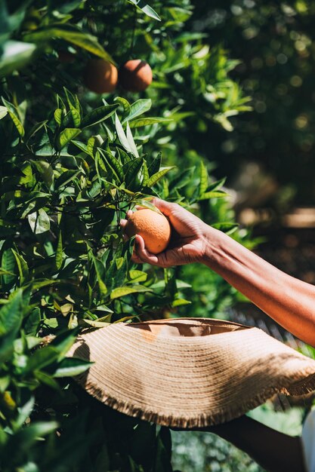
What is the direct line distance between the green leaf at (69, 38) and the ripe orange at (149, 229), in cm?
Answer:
about 36.9 cm
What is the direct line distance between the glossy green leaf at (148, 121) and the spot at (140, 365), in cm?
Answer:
about 40.9 cm
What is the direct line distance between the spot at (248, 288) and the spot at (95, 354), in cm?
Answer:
about 29.9 cm
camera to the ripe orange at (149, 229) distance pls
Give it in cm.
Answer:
about 113.8 cm
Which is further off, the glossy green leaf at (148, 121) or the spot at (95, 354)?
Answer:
the glossy green leaf at (148, 121)
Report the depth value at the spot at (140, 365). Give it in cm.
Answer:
about 104.3 cm
